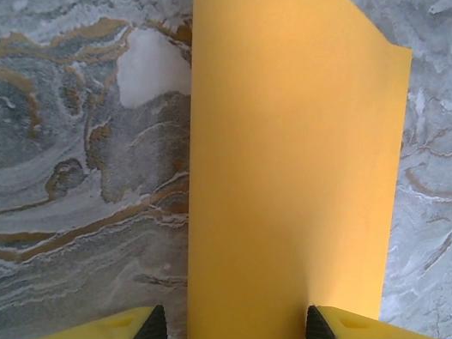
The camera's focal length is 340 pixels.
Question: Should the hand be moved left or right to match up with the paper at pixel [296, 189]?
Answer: Right

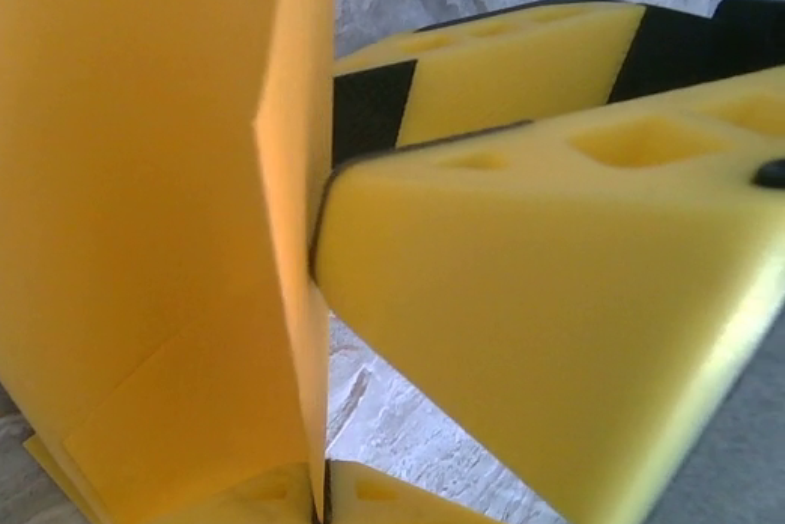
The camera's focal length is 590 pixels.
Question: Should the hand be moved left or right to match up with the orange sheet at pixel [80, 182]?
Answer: Left

